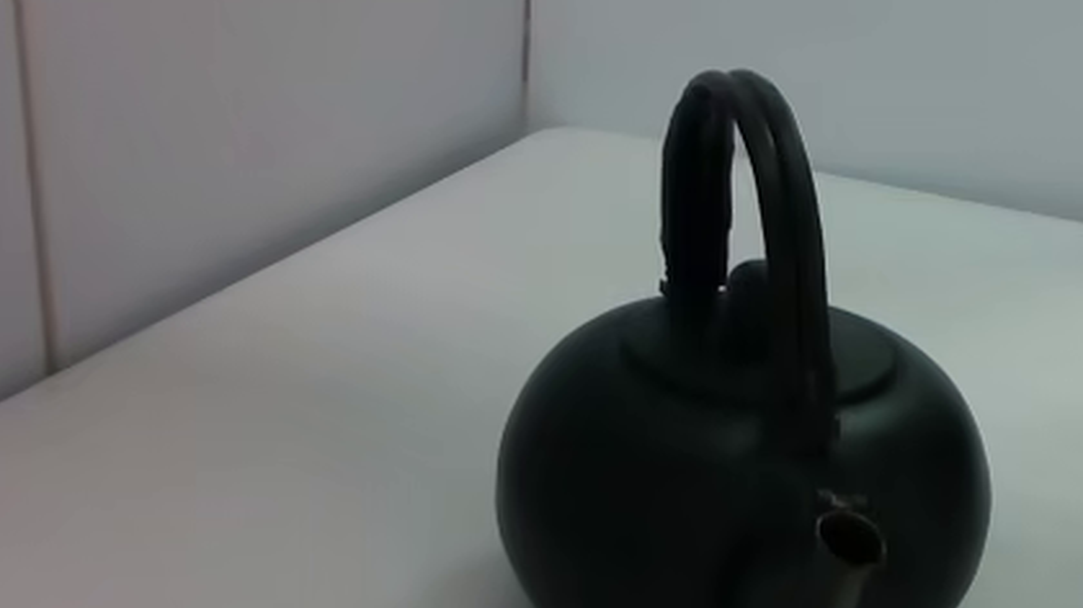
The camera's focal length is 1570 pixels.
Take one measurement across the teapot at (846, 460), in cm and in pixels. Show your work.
Physical size ≈ 12.2 cm
Endpoints: (591, 322), (985, 536)
Size in pixels = √((985 - 591)² + (536 - 322)²) = 448 px
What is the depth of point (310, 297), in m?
0.644
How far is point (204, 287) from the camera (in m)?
0.637
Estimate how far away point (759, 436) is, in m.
0.386
